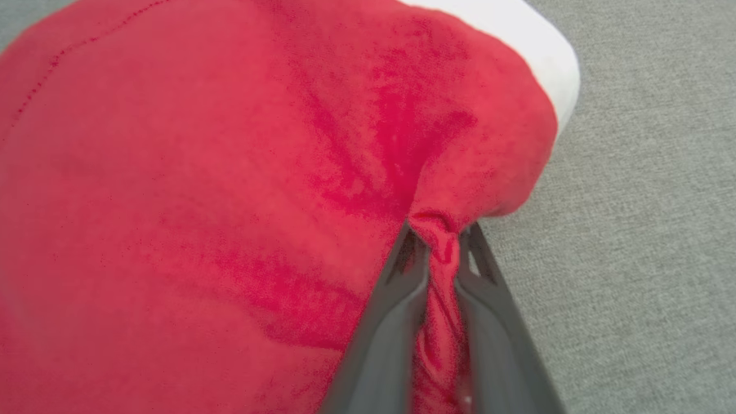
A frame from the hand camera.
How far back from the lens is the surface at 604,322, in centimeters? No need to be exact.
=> 13 cm
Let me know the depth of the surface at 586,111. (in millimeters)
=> 163 mm
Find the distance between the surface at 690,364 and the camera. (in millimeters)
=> 122 mm
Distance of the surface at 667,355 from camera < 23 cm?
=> yes
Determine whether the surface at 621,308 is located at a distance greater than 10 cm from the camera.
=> yes
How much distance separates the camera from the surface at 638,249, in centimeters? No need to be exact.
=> 14 cm
